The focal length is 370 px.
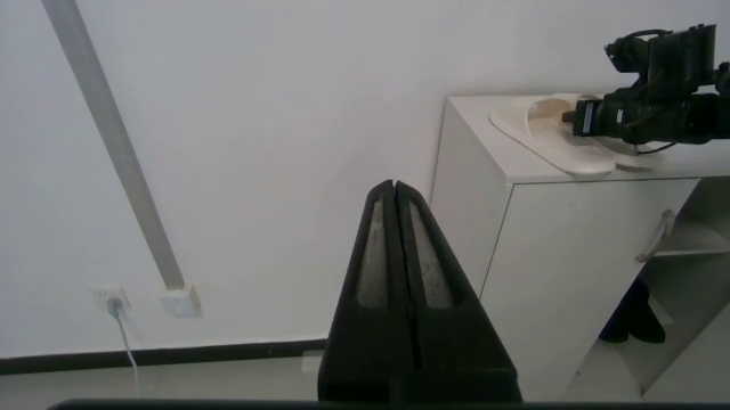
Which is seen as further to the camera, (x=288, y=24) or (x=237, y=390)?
(x=237, y=390)

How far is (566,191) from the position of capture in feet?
1.348

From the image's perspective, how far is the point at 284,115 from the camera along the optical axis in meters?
0.608

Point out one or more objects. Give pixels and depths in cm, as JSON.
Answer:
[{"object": "cabinet", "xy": [548, 262], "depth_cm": 47.9}]

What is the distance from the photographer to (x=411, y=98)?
2.010 feet

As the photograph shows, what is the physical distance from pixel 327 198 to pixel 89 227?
0.458 metres

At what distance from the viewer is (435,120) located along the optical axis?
639 mm

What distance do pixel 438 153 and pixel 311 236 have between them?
0.995ft

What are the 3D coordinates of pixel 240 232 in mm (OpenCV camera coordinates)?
(-250, 45, 742)

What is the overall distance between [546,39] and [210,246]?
71.2 cm

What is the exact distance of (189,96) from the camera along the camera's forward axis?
576 millimetres

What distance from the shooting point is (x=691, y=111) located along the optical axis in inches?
12.76

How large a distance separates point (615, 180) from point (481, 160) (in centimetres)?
14.6

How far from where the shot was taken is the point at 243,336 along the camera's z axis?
94.3 centimetres

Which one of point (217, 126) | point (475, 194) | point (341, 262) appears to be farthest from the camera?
point (341, 262)

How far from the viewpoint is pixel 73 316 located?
85.0cm

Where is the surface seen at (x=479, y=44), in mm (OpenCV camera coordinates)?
(176, -256, 573)

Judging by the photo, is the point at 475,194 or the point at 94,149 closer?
the point at 475,194
